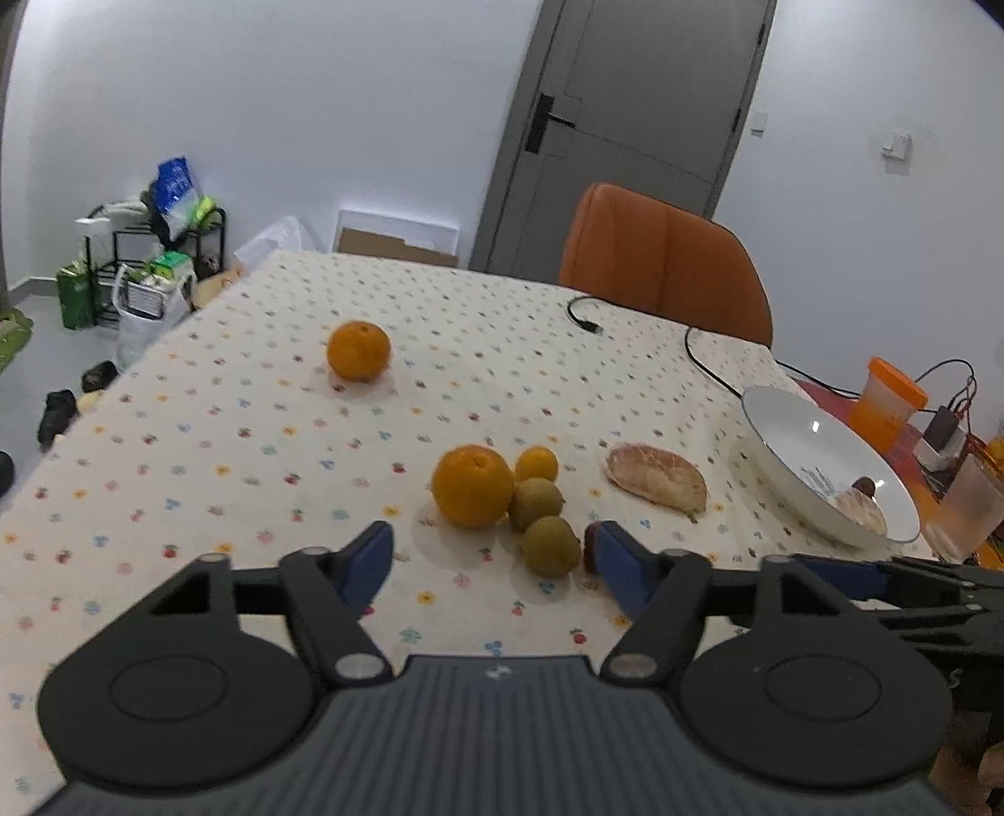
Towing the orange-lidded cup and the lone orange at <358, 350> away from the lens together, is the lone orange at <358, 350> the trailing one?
Yes
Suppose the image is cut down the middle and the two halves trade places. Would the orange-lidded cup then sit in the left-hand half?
Yes
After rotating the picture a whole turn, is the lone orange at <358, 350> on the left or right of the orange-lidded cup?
Left
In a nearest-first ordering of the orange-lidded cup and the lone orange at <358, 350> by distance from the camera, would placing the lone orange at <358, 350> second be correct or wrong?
Wrong
